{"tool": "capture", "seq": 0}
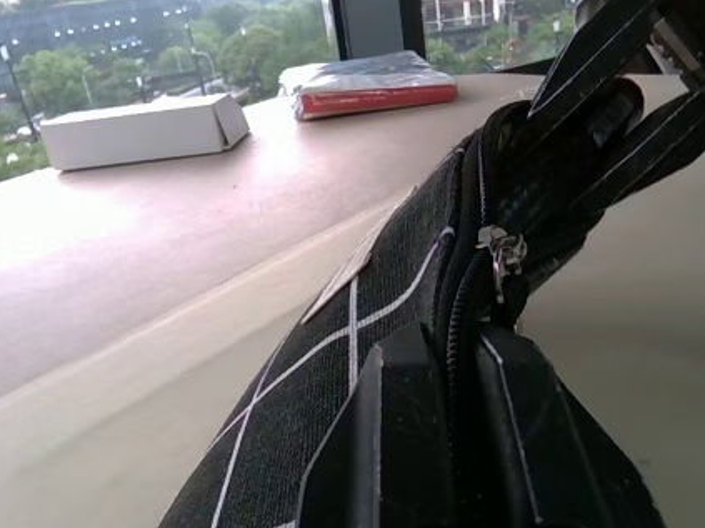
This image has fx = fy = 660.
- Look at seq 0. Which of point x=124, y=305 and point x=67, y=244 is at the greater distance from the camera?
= point x=67, y=244
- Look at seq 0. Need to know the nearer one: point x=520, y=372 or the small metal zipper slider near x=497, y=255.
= point x=520, y=372
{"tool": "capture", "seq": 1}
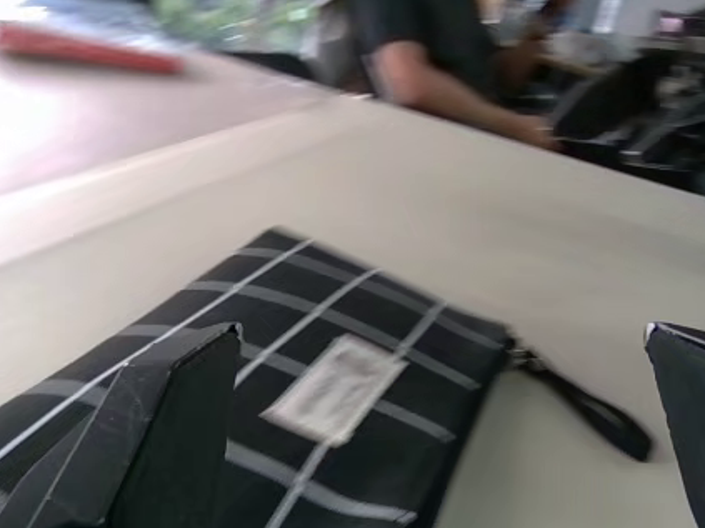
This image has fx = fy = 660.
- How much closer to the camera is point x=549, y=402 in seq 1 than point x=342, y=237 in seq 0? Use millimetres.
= 80
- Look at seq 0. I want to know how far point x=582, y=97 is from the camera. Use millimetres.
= 152
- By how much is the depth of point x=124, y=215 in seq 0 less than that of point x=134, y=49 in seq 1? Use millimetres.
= 189
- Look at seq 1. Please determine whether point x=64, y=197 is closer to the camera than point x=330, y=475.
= no
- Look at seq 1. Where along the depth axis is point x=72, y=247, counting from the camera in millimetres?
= 301
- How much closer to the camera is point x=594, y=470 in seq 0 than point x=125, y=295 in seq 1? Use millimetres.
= 205
